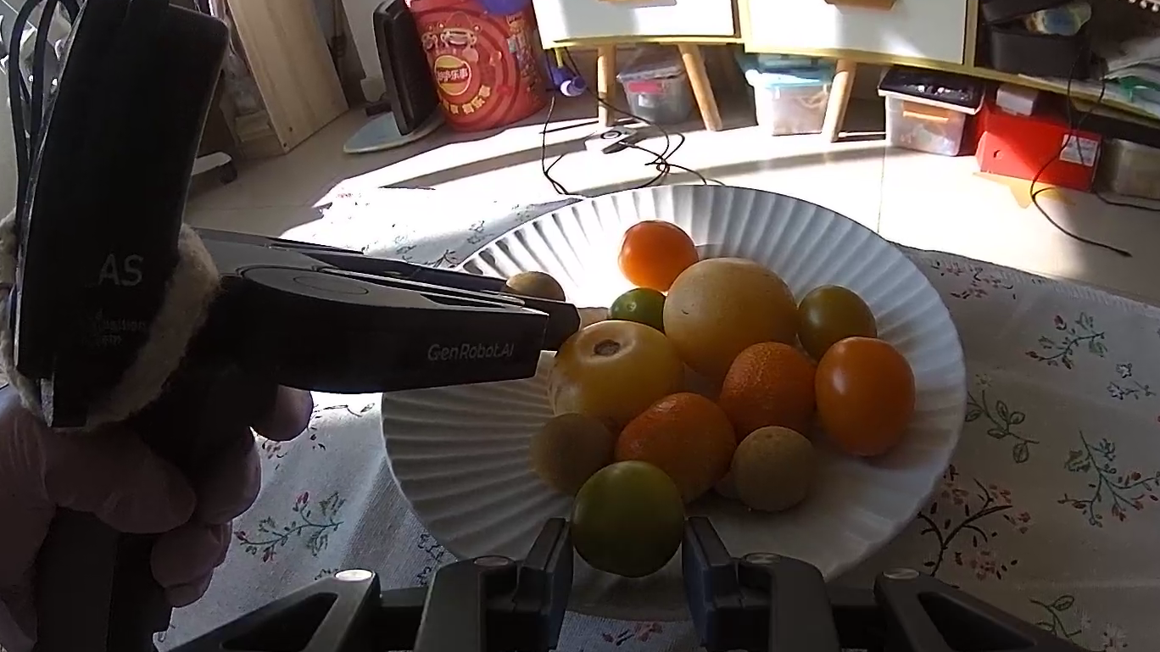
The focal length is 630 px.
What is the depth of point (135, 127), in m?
0.08
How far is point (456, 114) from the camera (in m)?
1.27
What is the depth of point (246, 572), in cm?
21.2
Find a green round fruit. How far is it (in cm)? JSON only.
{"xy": [628, 519], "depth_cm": 14.1}
